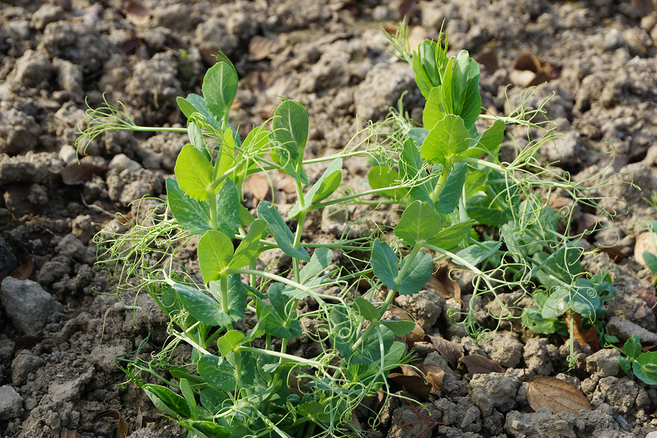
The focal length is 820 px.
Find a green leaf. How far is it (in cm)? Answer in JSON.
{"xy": [289, 137], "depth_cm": 51.9}
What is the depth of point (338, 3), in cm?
99.7
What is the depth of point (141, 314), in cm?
61.0
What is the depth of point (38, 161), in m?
0.723
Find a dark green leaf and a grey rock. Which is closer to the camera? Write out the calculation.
Dark green leaf: pixel (219, 89), depth ≈ 53.7 cm
Grey rock: pixel (385, 90), depth ≈ 79.9 cm
Depths: 53.7 < 79.9
Closer to the camera: dark green leaf
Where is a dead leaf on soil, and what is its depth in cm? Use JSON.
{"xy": [555, 396], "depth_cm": 59.9}
